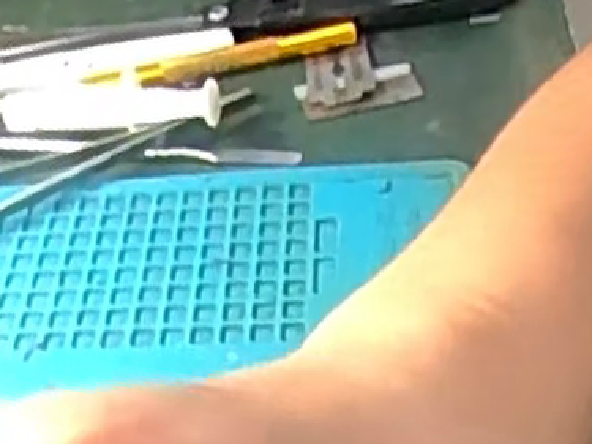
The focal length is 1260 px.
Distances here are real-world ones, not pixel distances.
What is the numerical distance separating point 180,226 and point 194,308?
3.3cm

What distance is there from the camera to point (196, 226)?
36.5 cm

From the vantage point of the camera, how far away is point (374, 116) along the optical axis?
0.397 m

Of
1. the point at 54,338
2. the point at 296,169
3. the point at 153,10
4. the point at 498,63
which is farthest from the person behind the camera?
the point at 153,10

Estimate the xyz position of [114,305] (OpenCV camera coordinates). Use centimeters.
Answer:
(-5.0, 2.3, 34.4)

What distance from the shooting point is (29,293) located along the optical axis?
352 millimetres

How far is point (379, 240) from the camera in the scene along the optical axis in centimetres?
35.3

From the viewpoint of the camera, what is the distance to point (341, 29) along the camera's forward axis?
0.427 m

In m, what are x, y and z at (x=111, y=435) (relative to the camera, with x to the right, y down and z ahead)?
(-0.019, 0.022, 0.133)

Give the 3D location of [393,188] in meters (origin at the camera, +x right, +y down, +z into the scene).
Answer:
(0.028, -0.010, 0.366)

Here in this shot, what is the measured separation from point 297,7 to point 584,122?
0.186 metres

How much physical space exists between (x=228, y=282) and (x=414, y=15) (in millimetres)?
136

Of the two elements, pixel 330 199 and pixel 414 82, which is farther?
pixel 414 82

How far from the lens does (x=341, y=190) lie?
0.368m

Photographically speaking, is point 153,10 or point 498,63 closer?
point 498,63

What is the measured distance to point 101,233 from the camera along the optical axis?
14.45 inches

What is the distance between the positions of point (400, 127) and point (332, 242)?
0.056 m

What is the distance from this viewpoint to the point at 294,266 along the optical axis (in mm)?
349

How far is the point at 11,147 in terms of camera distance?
40.1 centimetres

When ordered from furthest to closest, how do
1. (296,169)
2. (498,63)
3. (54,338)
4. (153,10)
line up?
(153,10) → (498,63) → (296,169) → (54,338)

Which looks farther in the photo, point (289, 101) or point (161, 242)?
point (289, 101)

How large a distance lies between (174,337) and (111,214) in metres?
0.055
